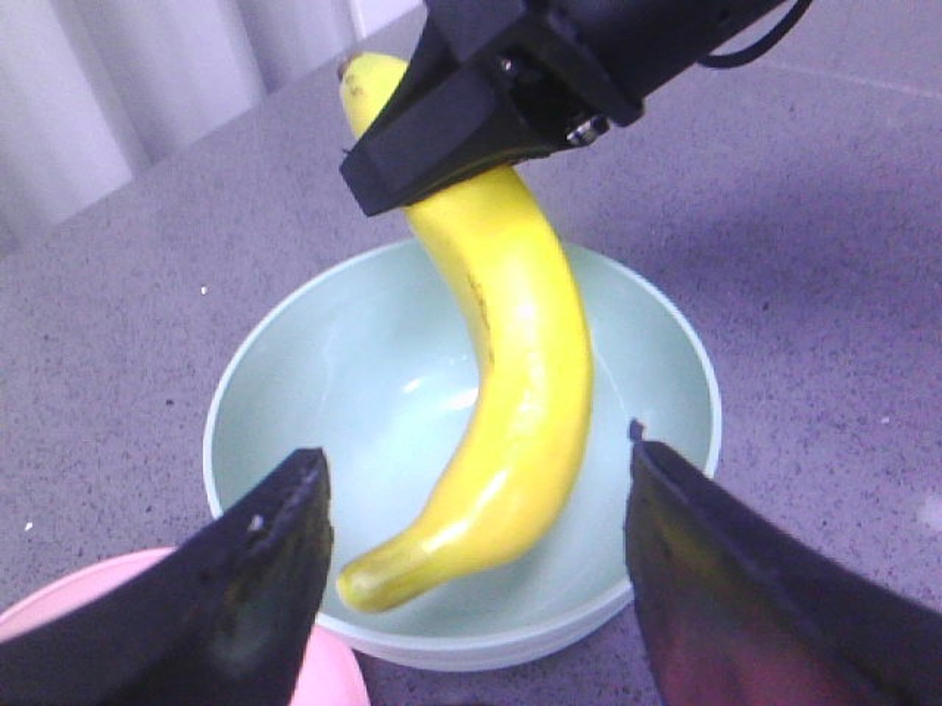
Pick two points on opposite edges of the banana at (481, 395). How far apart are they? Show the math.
Real size ≈ 14.0 cm
Endpoints: (449, 580), (520, 181)
Size in the image = √((520 − 449)² + (580 − 181)²) = 405 px
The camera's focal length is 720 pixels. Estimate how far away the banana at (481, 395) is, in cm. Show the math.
Depth = focal length × real size ÷ size in the image = 720 × 14.0 ÷ 405 = 24.9 cm
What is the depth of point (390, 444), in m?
0.356
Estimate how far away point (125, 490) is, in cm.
37.6
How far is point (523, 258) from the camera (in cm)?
25.7
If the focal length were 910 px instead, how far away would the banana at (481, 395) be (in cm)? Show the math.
Depth = focal length × real size ÷ size in the image = 910 × 14.0 ÷ 405 = 31.5 cm
